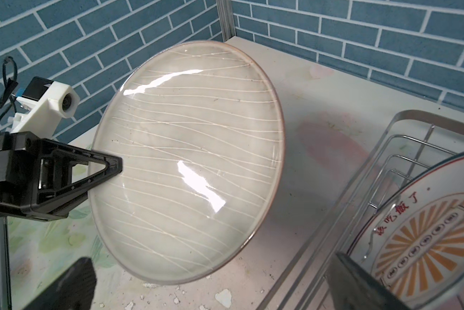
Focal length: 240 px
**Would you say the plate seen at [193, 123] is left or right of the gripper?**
Left

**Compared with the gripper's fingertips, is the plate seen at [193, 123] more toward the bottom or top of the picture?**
Top

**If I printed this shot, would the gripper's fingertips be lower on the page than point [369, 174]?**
Yes

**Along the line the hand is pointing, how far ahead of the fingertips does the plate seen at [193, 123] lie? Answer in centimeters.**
14.2 centimetres

